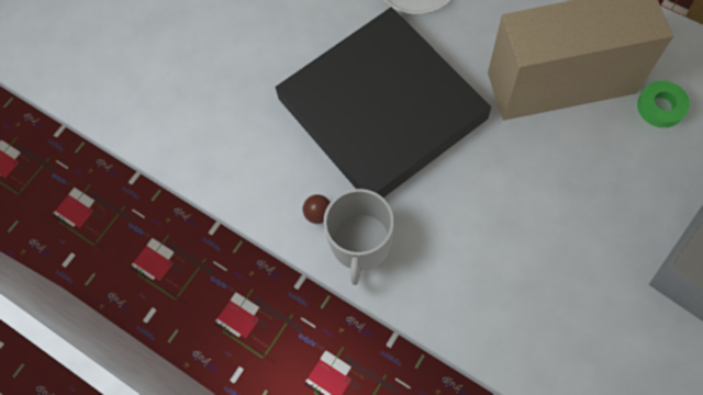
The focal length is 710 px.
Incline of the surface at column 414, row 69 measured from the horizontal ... 0°
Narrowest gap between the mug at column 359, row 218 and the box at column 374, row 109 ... 0.9 centimetres
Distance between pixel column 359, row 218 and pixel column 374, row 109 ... 16.2 centimetres
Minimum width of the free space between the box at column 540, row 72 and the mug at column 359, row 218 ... 23.7 centimetres
